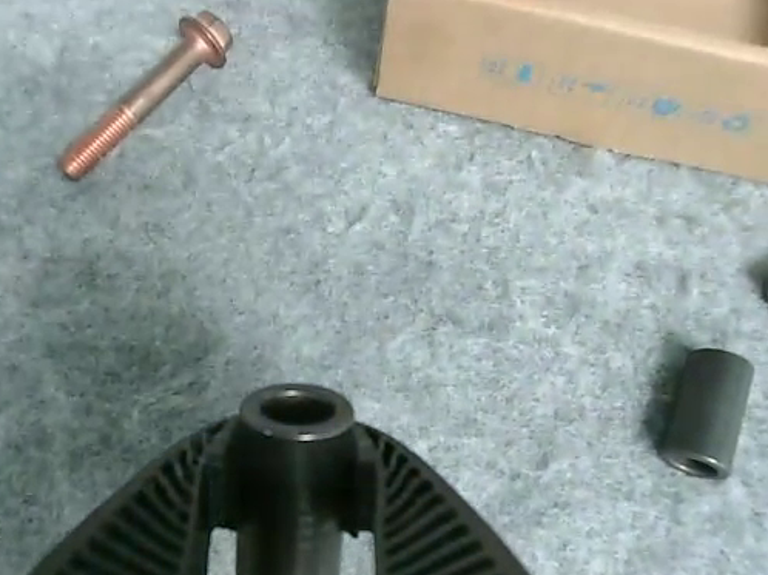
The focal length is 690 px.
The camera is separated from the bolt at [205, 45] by 240 mm.
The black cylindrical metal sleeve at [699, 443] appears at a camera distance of 189 mm.
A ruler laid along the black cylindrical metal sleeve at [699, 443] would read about 36 mm.
